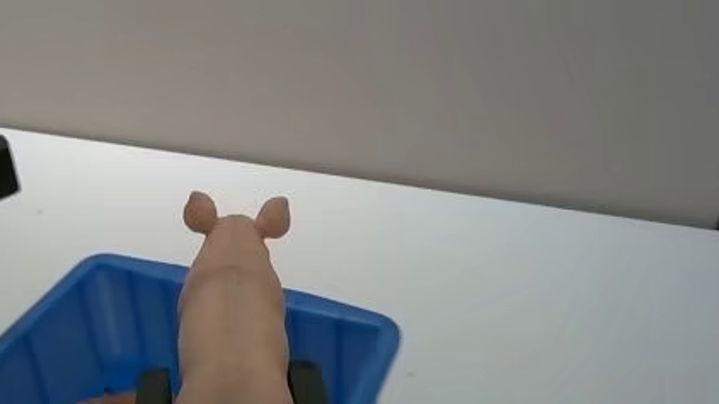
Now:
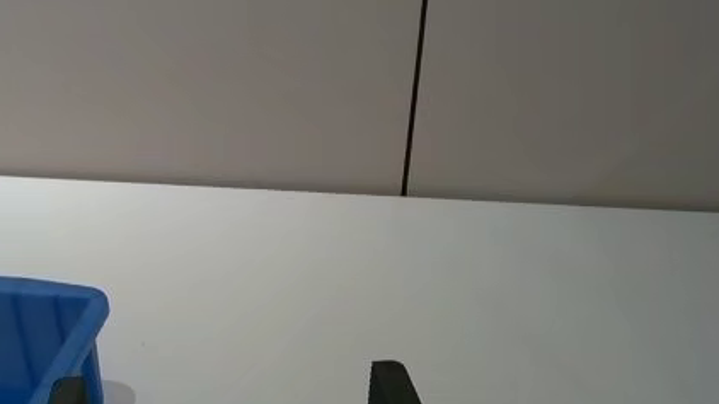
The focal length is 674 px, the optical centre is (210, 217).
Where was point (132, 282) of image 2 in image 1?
[393, 297]
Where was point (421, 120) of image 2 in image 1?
out of view
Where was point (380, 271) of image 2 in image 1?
[702, 325]
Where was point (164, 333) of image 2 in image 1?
[434, 363]
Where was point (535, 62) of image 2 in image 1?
out of view
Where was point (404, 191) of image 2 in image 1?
out of view
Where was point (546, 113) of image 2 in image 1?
out of view
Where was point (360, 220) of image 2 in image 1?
[668, 255]
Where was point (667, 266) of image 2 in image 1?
out of view
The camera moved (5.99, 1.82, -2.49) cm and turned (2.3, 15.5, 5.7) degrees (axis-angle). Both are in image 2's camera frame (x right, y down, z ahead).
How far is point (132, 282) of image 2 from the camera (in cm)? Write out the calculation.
In image 1: (393, 297)
Lens distortion: small
Corrected for the turn = (393, 297) rotated by (-2.3, -15.5, -5.7) degrees = (215, 312)
Parallax in x = 215 − 132 = 83 px
Pixels from centre = 215 − 210 = 5 px
Depth = (focal length × move right − pixels from centre × move ahead) / parallax = (674 × 5.99 − 5 × (-2.49)) / 83 = (4037.26 − (-12.45)) / 83 = 4049.71 / 83 = 48.8 cm
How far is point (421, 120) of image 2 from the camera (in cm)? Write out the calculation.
In image 1: out of view, so can't triangulate
Depth ≈ 54.9 cm
